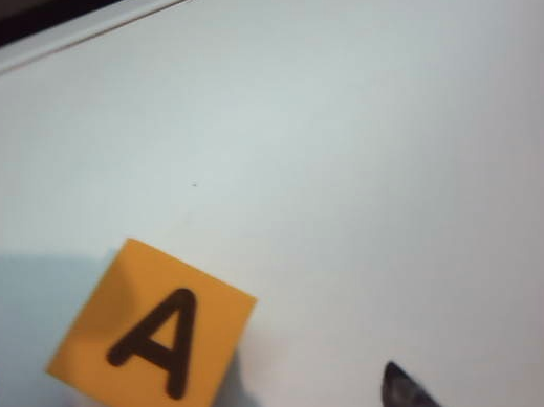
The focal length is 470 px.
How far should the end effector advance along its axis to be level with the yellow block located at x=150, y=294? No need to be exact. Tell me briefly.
Still 51 millimetres.
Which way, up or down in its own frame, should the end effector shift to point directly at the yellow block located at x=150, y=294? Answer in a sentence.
Move down.
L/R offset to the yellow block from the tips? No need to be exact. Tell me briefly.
Something like 16 millimetres to the left.
